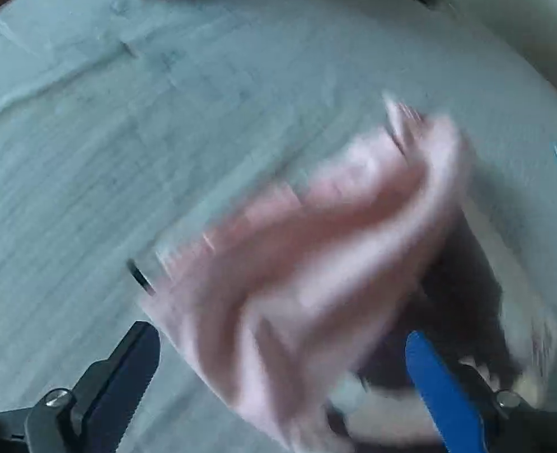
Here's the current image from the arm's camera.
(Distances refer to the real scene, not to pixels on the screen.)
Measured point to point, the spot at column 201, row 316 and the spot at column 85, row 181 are 11.5 cm apart.
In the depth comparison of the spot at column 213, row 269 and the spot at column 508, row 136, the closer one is the spot at column 213, row 269.
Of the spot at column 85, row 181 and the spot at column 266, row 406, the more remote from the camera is the spot at column 85, row 181.
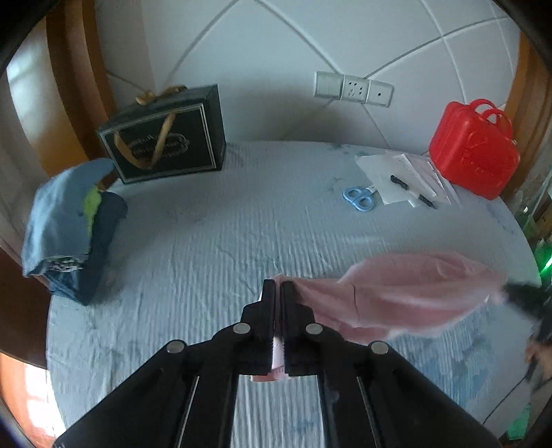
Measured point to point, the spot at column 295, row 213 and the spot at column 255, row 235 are 8.8 cm apart.
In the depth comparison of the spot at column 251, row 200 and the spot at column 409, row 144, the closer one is the spot at column 251, row 200.
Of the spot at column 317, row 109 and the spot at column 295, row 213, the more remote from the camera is the spot at column 317, row 109.
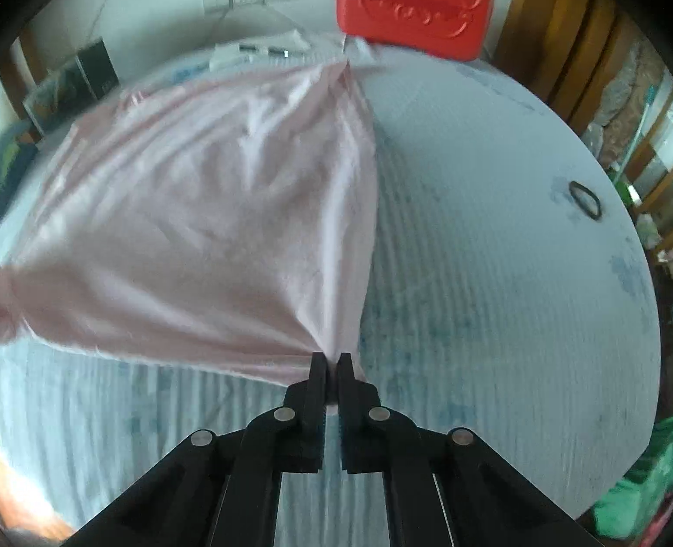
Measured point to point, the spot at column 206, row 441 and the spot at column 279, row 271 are 13.6 cm apart.
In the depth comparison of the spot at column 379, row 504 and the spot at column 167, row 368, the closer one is the spot at column 379, row 504.
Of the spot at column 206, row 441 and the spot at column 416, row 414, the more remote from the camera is the spot at column 416, row 414.
